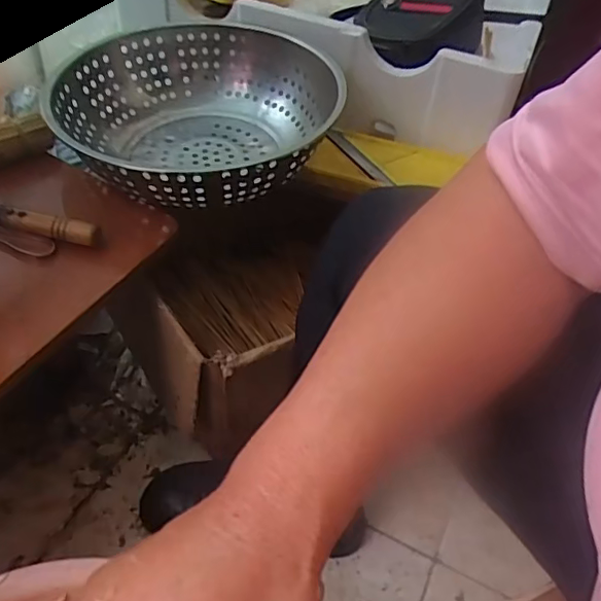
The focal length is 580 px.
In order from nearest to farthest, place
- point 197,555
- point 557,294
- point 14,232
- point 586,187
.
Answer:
point 197,555 < point 586,187 < point 557,294 < point 14,232

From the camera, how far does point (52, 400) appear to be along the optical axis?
30.44 inches

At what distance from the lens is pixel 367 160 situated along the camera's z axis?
2.529ft

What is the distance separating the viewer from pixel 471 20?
0.787 m

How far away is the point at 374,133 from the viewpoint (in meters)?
0.805

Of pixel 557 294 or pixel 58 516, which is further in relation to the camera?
pixel 58 516

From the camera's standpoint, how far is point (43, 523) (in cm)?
67.1

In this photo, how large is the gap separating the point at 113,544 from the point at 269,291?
376mm

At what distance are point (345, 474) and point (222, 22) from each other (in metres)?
0.711

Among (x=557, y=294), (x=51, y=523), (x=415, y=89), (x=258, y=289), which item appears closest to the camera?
(x=557, y=294)

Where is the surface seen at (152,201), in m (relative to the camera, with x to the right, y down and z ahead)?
(-0.159, -0.107, 0.623)

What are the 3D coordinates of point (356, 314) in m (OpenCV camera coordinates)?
(0.025, 0.006, 0.261)

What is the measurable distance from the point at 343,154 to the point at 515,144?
1.695 ft

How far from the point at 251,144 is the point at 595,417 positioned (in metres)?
0.602

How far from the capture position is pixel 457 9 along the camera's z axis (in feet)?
2.488

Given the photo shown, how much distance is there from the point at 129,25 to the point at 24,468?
0.641m

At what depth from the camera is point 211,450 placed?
720mm

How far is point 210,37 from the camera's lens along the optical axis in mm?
766

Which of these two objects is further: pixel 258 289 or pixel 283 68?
pixel 258 289

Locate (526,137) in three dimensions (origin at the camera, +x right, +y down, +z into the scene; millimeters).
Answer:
(98, -71, 252)

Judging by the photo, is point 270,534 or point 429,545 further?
point 429,545

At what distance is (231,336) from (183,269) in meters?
0.144

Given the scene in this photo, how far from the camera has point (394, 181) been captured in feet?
2.472
